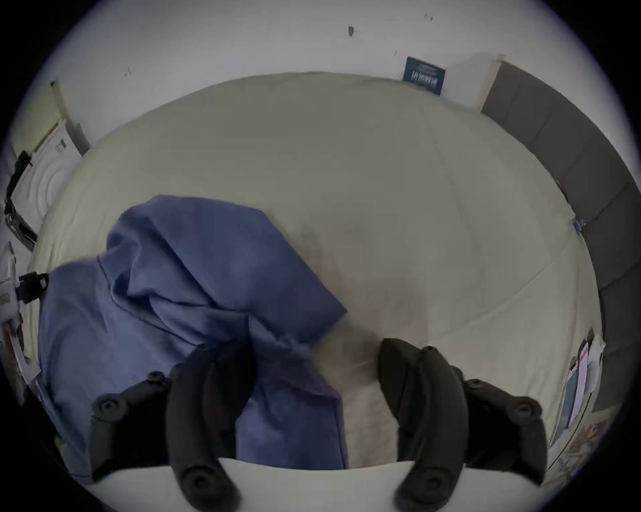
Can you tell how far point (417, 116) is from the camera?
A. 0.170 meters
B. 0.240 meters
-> B. 0.240 meters
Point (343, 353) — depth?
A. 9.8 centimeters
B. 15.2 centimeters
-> A. 9.8 centimeters
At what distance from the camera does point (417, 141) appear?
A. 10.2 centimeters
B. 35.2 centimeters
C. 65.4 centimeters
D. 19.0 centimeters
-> D. 19.0 centimeters
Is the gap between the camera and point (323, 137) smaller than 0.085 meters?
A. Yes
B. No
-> B. No
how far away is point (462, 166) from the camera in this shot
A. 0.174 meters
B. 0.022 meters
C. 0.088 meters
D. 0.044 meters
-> A. 0.174 meters
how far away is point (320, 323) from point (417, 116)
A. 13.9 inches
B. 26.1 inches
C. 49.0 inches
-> A. 13.9 inches
